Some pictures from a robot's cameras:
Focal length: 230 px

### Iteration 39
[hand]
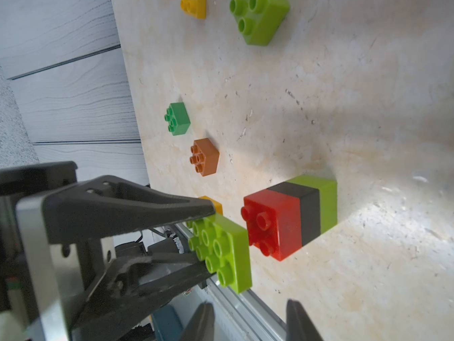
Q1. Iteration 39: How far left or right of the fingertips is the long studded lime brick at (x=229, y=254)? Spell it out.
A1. left by one centimetre


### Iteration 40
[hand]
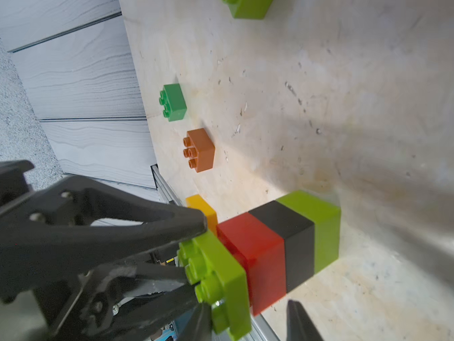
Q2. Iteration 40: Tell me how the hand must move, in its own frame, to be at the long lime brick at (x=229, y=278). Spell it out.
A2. left by one centimetre, up by two centimetres, back by zero centimetres

